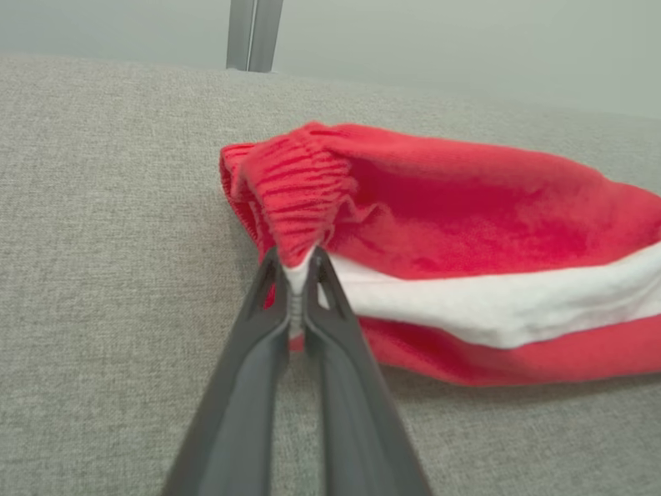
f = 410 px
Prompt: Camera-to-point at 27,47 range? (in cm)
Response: 49.9 cm from the camera.

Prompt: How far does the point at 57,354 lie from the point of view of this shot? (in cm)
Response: The depth is 12.4 cm.

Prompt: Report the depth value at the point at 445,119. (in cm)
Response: The depth is 32.9 cm.

